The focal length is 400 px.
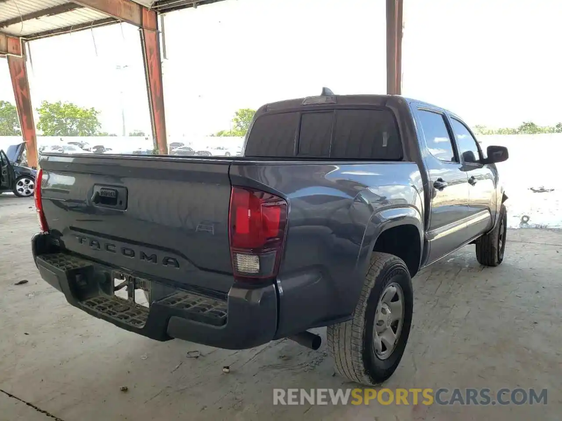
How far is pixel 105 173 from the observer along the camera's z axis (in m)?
2.10

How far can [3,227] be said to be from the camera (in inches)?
276

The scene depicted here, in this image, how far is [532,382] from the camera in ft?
7.93

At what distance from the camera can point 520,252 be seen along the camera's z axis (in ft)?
17.5

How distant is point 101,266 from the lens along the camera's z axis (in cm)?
224

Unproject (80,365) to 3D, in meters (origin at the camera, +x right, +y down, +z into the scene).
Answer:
(-1.29, 1.00, 2.59)

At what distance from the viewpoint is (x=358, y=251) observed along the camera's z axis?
6.62 ft

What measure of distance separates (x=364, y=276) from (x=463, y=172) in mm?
1927

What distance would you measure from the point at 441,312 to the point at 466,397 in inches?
48.5

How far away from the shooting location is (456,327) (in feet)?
10.4

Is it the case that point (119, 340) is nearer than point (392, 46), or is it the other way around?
point (119, 340)

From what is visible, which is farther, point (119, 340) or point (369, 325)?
point (119, 340)

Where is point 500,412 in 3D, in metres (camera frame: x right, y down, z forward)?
(1.17, 1.08, 2.16)

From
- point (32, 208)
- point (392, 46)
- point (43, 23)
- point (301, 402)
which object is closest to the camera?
point (301, 402)

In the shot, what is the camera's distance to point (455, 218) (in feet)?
11.1

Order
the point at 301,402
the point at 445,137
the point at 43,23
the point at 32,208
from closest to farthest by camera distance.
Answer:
the point at 301,402 < the point at 445,137 < the point at 32,208 < the point at 43,23

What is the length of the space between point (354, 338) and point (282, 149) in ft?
5.98

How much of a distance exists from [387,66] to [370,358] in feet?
21.6

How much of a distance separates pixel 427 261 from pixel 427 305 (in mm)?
814

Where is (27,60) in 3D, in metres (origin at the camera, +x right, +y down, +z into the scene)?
(-9.02, -5.36, 14.43)

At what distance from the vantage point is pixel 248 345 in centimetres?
167

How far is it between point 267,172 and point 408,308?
4.85 ft

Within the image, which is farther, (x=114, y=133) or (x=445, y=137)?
(x=114, y=133)
